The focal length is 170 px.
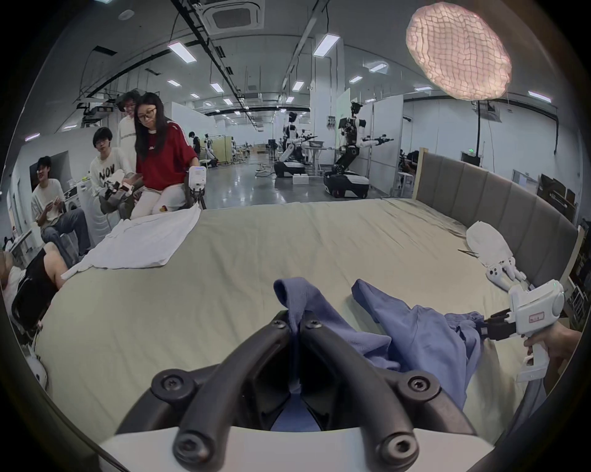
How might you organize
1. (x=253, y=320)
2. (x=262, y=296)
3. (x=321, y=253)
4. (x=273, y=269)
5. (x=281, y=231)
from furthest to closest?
(x=281, y=231) > (x=321, y=253) > (x=273, y=269) > (x=262, y=296) > (x=253, y=320)

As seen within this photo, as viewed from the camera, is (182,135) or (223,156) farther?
(223,156)

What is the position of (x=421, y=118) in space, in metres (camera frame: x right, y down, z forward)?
(5.451, -5.150, 5.115)

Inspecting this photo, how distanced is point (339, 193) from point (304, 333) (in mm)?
2647

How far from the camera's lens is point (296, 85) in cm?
497.4

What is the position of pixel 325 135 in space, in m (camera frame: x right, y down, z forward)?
(0.986, -3.362, 5.155)

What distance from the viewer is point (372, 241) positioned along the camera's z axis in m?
0.565

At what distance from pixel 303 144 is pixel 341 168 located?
1723 mm

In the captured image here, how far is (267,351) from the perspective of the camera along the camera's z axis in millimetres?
67

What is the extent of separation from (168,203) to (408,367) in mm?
1244

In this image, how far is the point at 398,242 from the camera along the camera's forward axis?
560mm

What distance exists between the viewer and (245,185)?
3512 mm

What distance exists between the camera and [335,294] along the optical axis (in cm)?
36.6

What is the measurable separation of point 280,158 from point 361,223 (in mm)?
3625

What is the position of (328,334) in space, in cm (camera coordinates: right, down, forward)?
(1.6, 4.8, 7.6)

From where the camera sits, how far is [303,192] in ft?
9.385

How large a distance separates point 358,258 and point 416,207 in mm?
747

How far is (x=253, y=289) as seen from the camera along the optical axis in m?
0.378

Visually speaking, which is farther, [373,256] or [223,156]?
[223,156]

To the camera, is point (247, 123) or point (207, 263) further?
point (247, 123)

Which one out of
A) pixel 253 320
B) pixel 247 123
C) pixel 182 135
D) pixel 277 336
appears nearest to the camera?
pixel 277 336

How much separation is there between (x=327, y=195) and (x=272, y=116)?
543.8 centimetres

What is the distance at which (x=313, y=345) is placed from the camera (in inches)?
2.85
